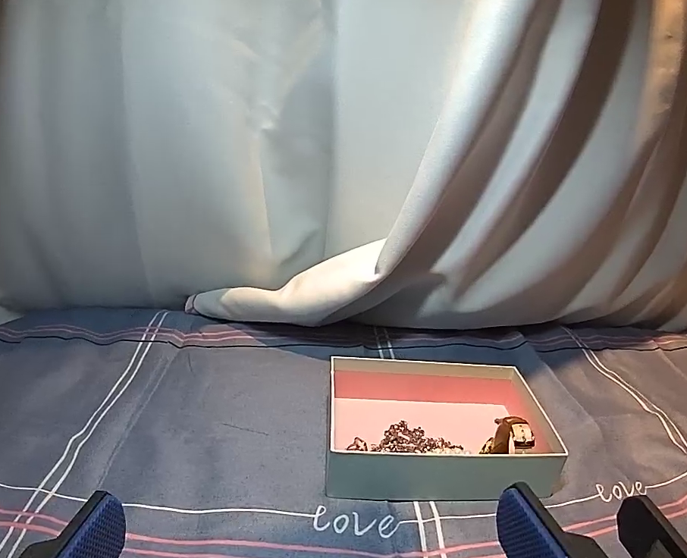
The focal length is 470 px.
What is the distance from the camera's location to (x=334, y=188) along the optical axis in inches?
21.82

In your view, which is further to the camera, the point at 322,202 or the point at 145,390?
the point at 322,202

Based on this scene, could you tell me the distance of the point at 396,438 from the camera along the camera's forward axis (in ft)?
1.374

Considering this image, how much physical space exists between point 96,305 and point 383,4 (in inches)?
22.61

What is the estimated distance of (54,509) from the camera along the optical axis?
0.910ft

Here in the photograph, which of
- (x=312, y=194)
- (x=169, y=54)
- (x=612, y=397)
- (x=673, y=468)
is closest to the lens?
(x=673, y=468)

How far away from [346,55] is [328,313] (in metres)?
0.294

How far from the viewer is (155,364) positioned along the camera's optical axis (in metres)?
0.523

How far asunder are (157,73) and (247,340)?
0.349 m

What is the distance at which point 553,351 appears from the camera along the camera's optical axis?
611mm

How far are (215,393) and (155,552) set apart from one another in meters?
0.222

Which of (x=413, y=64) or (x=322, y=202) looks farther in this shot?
(x=322, y=202)

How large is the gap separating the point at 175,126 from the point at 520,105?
373mm

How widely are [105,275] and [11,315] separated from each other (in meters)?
0.205

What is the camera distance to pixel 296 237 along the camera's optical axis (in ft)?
2.070

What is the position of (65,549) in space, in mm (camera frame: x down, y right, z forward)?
(53, -56, 70)

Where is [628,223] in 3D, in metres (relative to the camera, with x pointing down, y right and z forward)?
(-0.093, 0.398, 0.563)

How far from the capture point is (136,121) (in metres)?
0.472

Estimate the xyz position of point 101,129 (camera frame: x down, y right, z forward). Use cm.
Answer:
(-18.4, -27.1, 46.8)

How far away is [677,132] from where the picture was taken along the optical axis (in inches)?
20.15

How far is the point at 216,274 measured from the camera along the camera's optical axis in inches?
24.87

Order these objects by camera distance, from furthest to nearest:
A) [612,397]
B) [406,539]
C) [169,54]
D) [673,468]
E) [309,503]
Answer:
1. [612,397]
2. [169,54]
3. [673,468]
4. [309,503]
5. [406,539]
